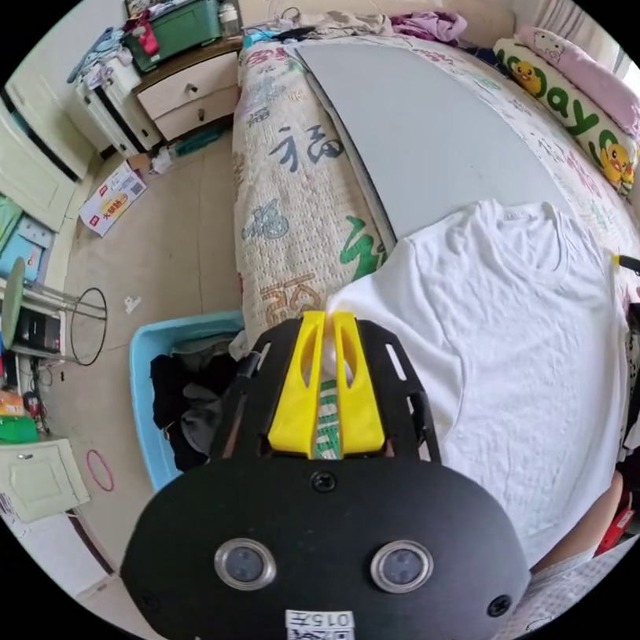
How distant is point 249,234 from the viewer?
28.9 cm

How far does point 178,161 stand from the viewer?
0.92m

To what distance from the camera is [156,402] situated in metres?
0.48

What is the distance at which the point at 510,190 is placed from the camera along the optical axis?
9.59 inches

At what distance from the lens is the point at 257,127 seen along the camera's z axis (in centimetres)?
32.3

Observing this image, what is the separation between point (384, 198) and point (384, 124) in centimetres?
18.6

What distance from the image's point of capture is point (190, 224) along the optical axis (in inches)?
32.67

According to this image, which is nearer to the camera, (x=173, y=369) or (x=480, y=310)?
(x=480, y=310)

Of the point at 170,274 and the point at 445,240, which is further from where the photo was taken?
the point at 170,274

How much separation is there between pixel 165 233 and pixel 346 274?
3.320 ft

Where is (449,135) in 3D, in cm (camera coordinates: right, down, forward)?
(23.3, -33.4, 27.1)

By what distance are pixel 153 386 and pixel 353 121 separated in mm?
752

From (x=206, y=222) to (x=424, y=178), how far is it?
0.88 m

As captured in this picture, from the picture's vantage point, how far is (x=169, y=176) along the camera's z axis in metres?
0.91

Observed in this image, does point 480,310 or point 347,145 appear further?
point 347,145

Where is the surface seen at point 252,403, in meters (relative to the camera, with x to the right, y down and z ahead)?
(-0.024, 0.030, 0.074)

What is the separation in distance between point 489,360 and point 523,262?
0.15 m

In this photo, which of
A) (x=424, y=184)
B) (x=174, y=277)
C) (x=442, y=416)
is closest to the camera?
(x=442, y=416)

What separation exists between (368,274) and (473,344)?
142mm

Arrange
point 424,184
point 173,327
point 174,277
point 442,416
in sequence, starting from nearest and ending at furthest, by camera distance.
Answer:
point 442,416, point 424,184, point 173,327, point 174,277

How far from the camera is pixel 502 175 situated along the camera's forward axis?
251 mm

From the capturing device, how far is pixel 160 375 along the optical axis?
500 mm

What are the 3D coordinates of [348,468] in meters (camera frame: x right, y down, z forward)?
(0.007, 0.039, 0.051)
